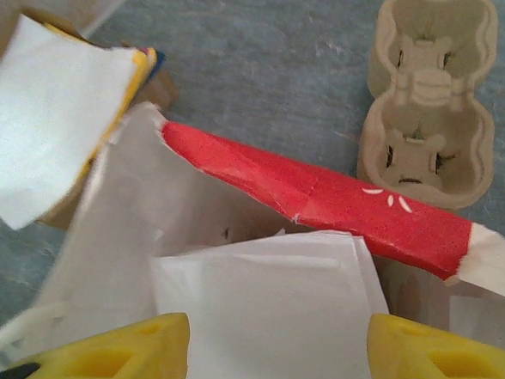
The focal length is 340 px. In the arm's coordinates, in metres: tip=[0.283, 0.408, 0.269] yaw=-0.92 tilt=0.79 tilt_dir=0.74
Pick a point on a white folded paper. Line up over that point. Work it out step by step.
White folded paper: pixel (275, 292)
Where the gripper would land: (287, 327)
Offset right in the picture ≈ -0.004 m
Offset up in the picture ≈ 0.012 m
Picture right, in the arm's axes = (cos(yaw), sin(yaw)) = (cos(-0.92), sin(-0.92)) = (0.606, -0.796)
Picture up, in the arm's axes = (-sin(yaw), cos(yaw)) = (0.796, 0.606)
Move = offset right × picture right + offset up × picture up = -0.004 × (0.606, -0.796) + 0.012 × (0.796, 0.606) = (0.007, 0.010) m
Target = tip + move = (0.283, 0.408) + (0.007, 0.010) = (0.290, 0.418) m
Distance to move = √(0.007² + 0.010²) = 0.012 m
Lined up already (within 0.02 m)? 0.012 < 0.02, so yes
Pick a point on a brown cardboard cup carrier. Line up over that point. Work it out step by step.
Brown cardboard cup carrier: pixel (429, 94)
Where the gripper would land: (287, 327)
Offset right in the picture ≈ 0.118 m
Offset up in the picture ≈ 0.186 m
Picture right, in the arm's axes = (cos(yaw), sin(yaw)) = (cos(-0.92), sin(-0.92)) = (0.606, -0.796)
Picture up, in the arm's axes = (-sin(yaw), cos(yaw)) = (0.796, 0.606)
Move = offset right × picture right + offset up × picture up = 0.118 × (0.606, -0.796) + 0.186 × (0.796, 0.606) = (0.220, 0.019) m
Target = tip + move = (0.283, 0.408) + (0.220, 0.019) = (0.503, 0.427) m
Distance to move = √(0.220² + 0.019²) = 0.221 m
Lined up already (within 0.02 m)? 0.221 ≥ 0.02, so no
